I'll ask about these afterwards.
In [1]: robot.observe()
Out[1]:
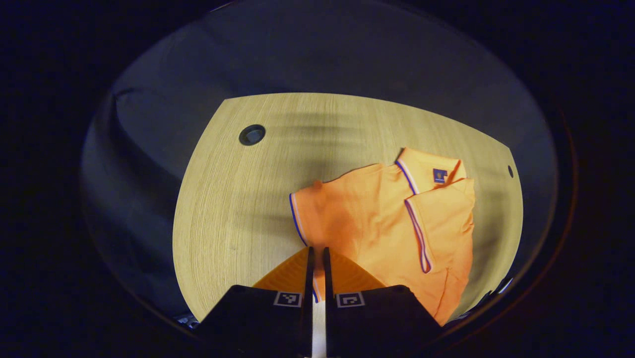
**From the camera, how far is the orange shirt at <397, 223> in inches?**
around 8.9 inches

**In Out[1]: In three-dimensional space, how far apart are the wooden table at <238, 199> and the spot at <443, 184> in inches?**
around 15.4 inches

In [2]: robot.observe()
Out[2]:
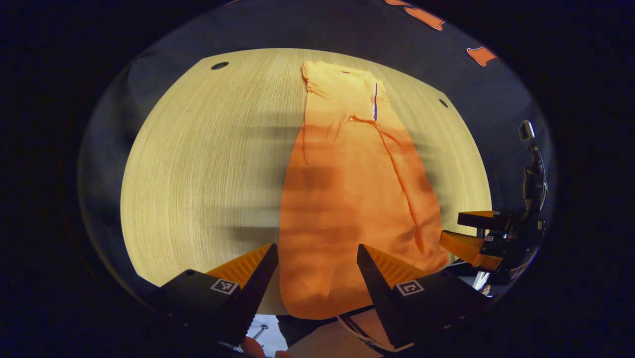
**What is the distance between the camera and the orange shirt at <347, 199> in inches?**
around 9.0 inches

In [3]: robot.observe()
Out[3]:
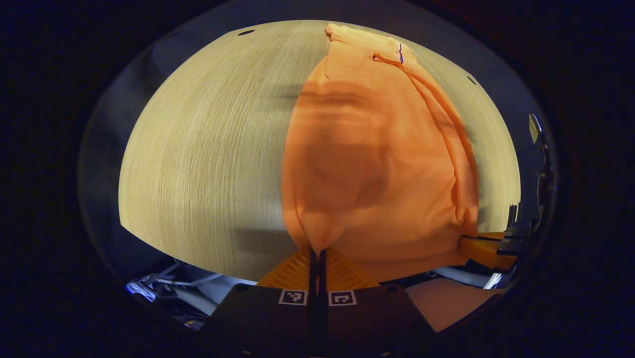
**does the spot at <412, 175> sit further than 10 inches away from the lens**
nope

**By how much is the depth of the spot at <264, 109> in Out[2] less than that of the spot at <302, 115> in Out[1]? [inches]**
2.2 inches

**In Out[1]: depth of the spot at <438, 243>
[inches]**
around 8.0 inches

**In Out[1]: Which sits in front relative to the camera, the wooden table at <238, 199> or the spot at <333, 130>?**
the wooden table at <238, 199>

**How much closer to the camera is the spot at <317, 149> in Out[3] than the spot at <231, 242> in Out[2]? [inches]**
1.1 inches

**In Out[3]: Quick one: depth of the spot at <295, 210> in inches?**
around 5.6 inches

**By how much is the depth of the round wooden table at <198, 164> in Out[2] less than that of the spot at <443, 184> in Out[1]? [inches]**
1.8 inches

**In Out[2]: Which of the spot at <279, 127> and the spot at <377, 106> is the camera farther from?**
the spot at <377, 106>

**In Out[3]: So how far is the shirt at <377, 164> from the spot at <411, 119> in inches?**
around 3.9 inches

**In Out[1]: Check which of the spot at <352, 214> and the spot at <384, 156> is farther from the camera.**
the spot at <384, 156>

